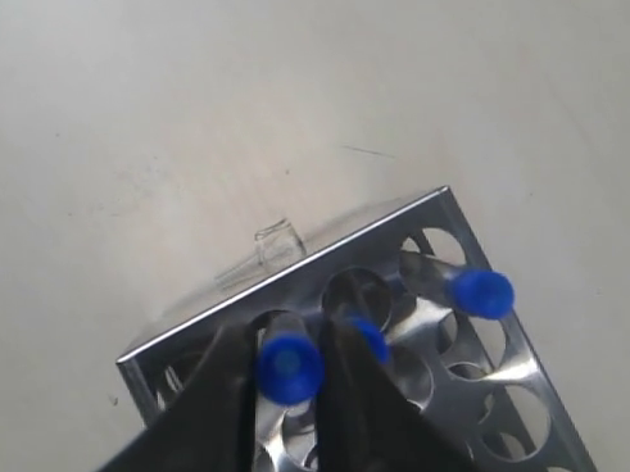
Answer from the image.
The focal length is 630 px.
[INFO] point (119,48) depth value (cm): 26.0
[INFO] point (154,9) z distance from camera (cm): 26.3
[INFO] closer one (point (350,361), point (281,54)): point (350,361)
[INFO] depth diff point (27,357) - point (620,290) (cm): -4.2
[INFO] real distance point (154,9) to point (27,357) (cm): 15.1
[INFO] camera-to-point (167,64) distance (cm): 26.3
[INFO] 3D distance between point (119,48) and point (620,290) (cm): 24.2
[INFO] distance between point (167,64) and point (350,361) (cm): 19.8
